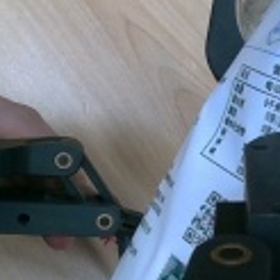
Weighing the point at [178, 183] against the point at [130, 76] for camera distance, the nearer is the point at [178, 183].
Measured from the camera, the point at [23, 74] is 0.287 m away.
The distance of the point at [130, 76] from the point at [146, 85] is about 0.010 m.
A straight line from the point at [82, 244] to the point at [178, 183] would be 0.151 m long.
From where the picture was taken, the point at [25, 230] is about 0.157 m away.
